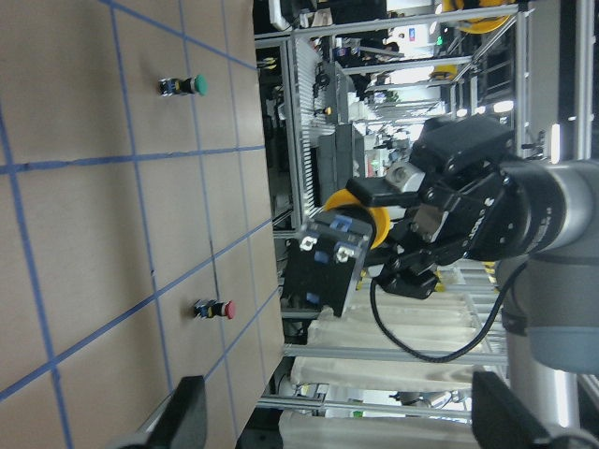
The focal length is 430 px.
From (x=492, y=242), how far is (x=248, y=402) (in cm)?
103.8

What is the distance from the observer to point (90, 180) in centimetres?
60.9

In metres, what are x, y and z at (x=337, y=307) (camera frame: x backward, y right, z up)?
(-0.275, 0.022, -0.051)

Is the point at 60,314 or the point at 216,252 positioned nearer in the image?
the point at 60,314

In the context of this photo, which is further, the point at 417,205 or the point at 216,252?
the point at 216,252

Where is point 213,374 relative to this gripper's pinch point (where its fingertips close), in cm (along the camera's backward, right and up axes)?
(-82.9, -21.4, -28.1)

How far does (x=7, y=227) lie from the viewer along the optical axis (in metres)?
0.479

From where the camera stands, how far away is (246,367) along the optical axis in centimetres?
118.9

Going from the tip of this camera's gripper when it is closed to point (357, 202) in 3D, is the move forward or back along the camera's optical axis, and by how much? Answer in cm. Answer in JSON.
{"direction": "forward", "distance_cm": 12.5}

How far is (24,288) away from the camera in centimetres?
49.9

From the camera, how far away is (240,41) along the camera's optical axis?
47.12 inches

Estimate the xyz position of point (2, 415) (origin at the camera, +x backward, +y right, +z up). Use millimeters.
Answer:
(-466, -324, -205)

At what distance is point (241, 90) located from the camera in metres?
1.198

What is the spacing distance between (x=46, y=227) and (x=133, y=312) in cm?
22.2

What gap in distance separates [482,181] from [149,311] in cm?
61.7

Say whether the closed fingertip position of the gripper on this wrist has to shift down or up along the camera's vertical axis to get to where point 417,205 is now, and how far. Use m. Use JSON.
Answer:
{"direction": "up", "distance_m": 0.071}

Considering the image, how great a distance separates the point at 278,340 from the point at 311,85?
1.343 m

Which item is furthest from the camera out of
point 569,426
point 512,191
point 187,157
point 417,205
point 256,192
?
point 256,192

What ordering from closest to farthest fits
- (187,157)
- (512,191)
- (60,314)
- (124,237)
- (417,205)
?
(417,205), (512,191), (60,314), (124,237), (187,157)

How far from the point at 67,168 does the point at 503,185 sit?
52.1 cm

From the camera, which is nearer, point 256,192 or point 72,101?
point 72,101

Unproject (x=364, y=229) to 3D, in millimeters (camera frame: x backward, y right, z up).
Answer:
(-277, 40, -2)

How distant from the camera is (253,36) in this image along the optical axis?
4.285 feet

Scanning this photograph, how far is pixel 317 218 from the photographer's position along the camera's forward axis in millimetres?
285

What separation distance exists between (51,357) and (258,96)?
1001 millimetres

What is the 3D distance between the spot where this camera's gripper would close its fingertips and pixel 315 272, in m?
0.118

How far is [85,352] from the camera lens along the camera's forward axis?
594 mm
